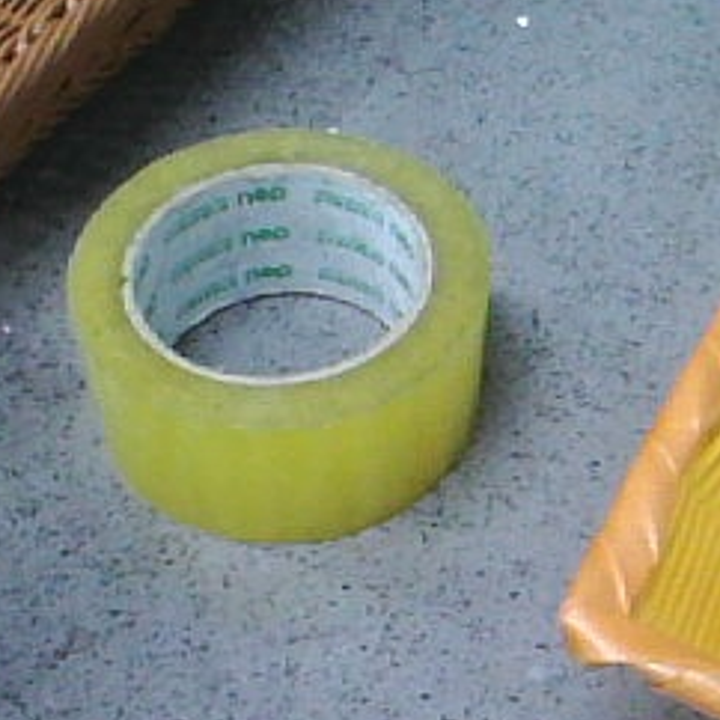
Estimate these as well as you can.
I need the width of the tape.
Approximately 10.5 cm.

